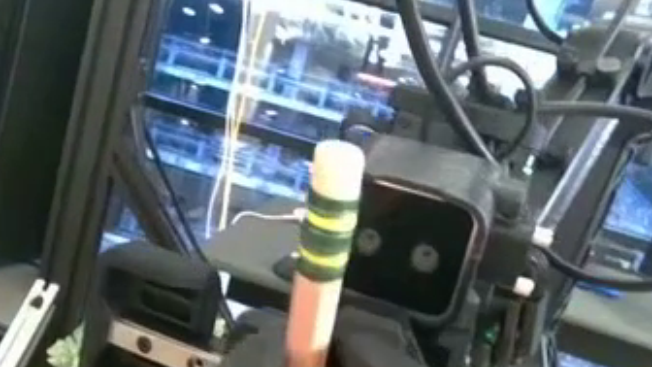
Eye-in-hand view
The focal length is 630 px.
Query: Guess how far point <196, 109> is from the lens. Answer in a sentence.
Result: Point <196, 109> has a depth from the camera of 3.228 metres.
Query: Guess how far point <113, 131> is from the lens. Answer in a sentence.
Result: Point <113, 131> has a depth from the camera of 0.471 metres.
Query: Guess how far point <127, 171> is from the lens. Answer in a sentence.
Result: Point <127, 171> has a depth from the camera of 0.475 metres.
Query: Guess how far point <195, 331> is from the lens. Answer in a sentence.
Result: Point <195, 331> has a depth from the camera of 0.215 metres.
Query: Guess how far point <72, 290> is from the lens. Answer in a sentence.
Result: Point <72, 290> has a depth from the camera of 0.472 metres.
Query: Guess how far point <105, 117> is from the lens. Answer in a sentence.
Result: Point <105, 117> has a depth from the camera of 0.467 metres.
